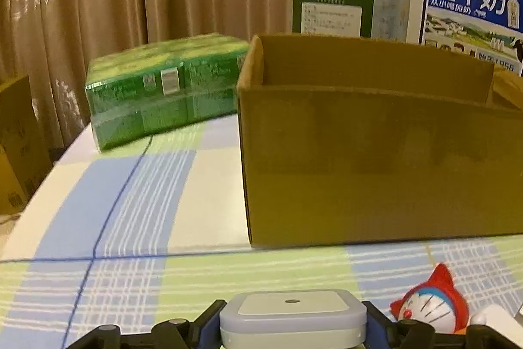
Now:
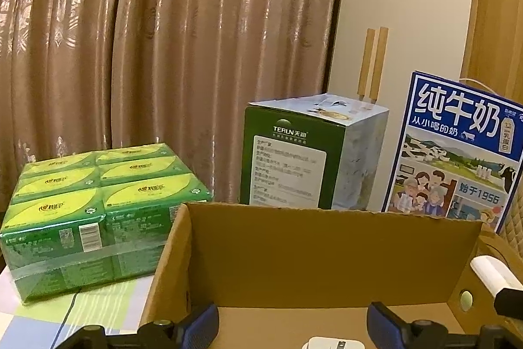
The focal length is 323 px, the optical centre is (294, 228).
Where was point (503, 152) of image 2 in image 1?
[512, 27]
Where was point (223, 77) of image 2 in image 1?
out of view
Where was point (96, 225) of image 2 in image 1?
[176, 70]
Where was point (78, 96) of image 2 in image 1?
[113, 28]
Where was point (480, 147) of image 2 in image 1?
[491, 22]
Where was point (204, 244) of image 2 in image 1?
[272, 68]
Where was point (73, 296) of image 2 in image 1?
[149, 138]
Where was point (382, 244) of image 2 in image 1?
[413, 70]
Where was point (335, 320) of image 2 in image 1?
hidden
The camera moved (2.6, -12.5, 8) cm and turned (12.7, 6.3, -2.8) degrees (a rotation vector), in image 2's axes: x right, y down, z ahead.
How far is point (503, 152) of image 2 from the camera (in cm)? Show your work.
In image 1: (512, 27)
Lens distortion: too large to triangulate
Depth by eye ≈ 43.5 cm
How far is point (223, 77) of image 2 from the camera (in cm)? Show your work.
In image 1: out of view, so can't triangulate
Depth by eye ≈ 114.3 cm
